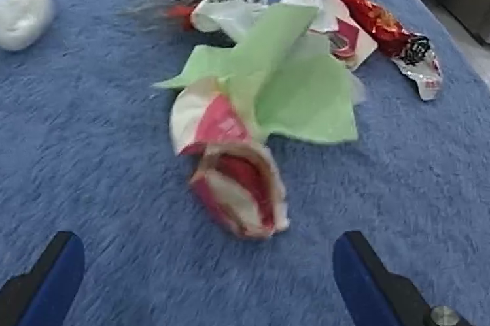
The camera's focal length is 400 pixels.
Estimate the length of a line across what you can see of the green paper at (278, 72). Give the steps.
Actual size ~ 9.4 cm
Edge pixels: (182, 69), (348, 75)
Apparent size = sqrt((348 - 182)**2 + (75 - 69)**2) = 166 px
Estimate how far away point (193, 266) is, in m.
0.154
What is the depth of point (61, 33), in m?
0.241
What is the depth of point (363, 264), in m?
0.095
